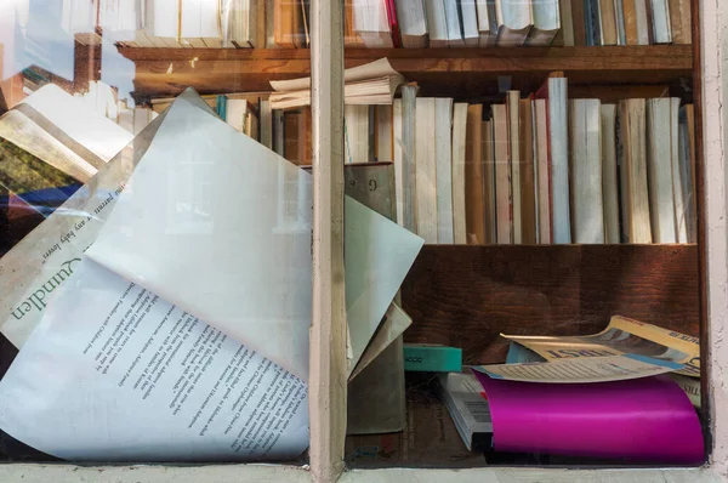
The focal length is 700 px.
**Question:** Give the depth of the white pamphlet @ (244, 240) relative to the camera. No need to be exact.
**Answer:** 68 centimeters.

**Question:** Is it the book @ (558, 157) or pixel (94, 330) that's closer to the camera?
**Answer:** Pixel (94, 330).

**Question:** distance camera pixel (58, 24)
No need to be exact.
**Answer:** 76 centimeters.

**Question:** Work out which of pixel (450, 203) and pixel (158, 114) is closer to the camera.
**Answer:** Pixel (158, 114).

**Question:** What's the straight distance from the white pamphlet @ (244, 240) over to pixel (94, 330)? No need to be exact.
**Answer:** 17 centimeters.

